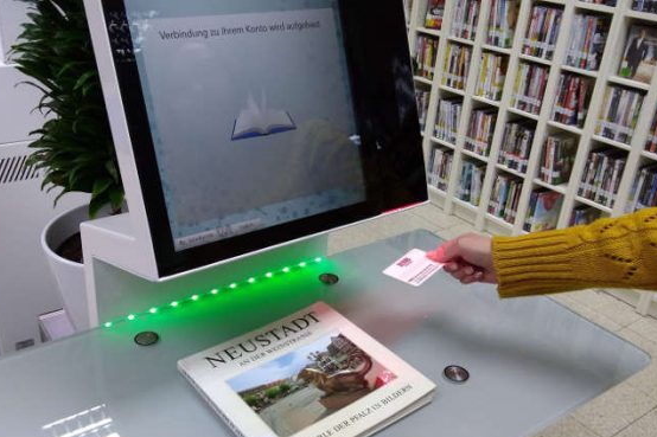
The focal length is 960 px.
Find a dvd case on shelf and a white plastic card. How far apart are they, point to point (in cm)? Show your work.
Dvd case on shelf: pixel (603, 175), depth ≈ 284.2 cm
White plastic card: pixel (413, 268), depth ≈ 136.6 cm
Offset across the image ≈ 78.9 cm
Depth offset = 284.2 - 136.6 = 147.6 cm
Straight-line distance = sqrt(offset across the image^2 + depth offset^2) = sqrt(78.9^2 + 147.6^2) = 167.4 cm
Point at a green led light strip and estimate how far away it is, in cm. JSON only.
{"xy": [214, 293], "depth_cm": 136.6}
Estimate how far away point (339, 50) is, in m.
1.243
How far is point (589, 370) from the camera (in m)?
1.239
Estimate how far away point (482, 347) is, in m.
1.271
